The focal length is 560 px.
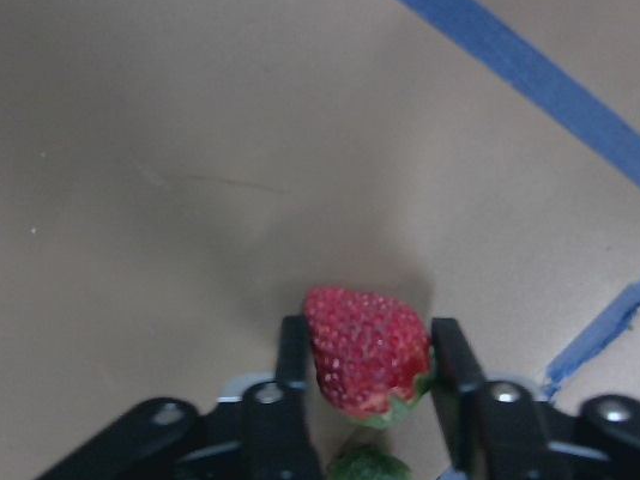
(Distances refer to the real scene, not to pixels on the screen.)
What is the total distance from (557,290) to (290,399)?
88 millimetres

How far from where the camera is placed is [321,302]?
0.482ft

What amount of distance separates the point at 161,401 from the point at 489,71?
102 mm

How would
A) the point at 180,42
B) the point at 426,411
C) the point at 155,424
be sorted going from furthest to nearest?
the point at 426,411, the point at 180,42, the point at 155,424

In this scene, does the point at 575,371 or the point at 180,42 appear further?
the point at 575,371

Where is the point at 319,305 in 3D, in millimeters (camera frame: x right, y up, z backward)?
(0, -17, -147)

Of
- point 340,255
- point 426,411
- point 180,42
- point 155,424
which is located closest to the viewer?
point 155,424

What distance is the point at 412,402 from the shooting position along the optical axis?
139 millimetres

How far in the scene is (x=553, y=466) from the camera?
0.084 m

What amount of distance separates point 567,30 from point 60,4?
0.377 feet

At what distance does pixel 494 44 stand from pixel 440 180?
0.113 ft

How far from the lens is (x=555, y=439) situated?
9.9cm

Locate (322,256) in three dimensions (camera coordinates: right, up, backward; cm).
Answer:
(0.1, -0.4, -15.0)

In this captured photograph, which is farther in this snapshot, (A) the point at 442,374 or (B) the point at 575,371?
(B) the point at 575,371

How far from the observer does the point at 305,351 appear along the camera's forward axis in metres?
0.132

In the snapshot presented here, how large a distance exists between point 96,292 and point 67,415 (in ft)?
0.144

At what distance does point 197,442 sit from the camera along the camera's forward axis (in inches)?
3.96

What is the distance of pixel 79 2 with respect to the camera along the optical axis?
124mm

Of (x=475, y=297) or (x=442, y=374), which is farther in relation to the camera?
(x=475, y=297)

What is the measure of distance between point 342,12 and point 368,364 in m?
0.082

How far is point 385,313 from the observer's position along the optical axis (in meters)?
0.139

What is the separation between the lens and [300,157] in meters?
0.138

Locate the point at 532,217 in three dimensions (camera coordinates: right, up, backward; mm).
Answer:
(56, 6, -146)
